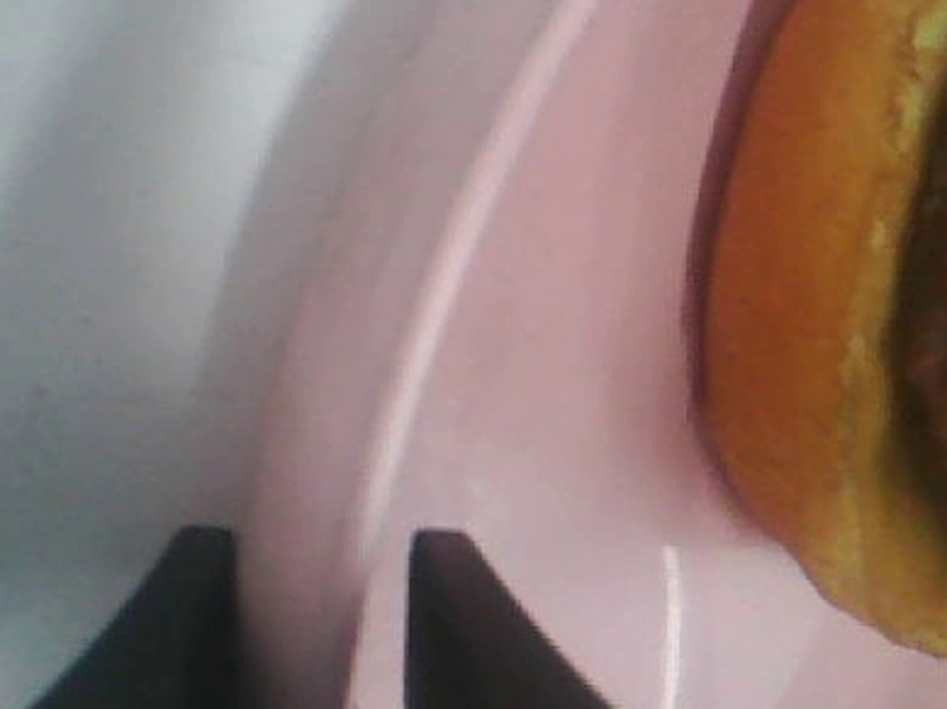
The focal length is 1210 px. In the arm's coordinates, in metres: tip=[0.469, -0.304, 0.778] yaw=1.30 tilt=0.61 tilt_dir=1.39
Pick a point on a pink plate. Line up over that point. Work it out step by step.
Pink plate: at (485, 381)
Going straight down, the gripper lands at: (236, 544)
Gap right in the picture ~ 0.029 m
Gap up in the picture ~ 0.015 m
Picture right, in the arm's axes = (cos(yaw), sin(yaw)) = (cos(1.30), sin(1.30)) = (0.267, 0.964)
Picture up, in the arm's axes = (-sin(yaw), cos(yaw)) = (-0.964, 0.267)
Move = gap right * picture right + gap up * picture up = 0.029 * (0.267, 0.964) + 0.015 * (-0.964, 0.267) = (-0.007, 0.032) m
Target = tip + move = (0.469, -0.304) + (-0.007, 0.032) = (0.462, -0.272) m
Length of the move = sqrt((-0.007)**2 + 0.032**2) = 0.033 m
Lined up before moving (within 0.02 m)? 0.033 >= 0.02, so no
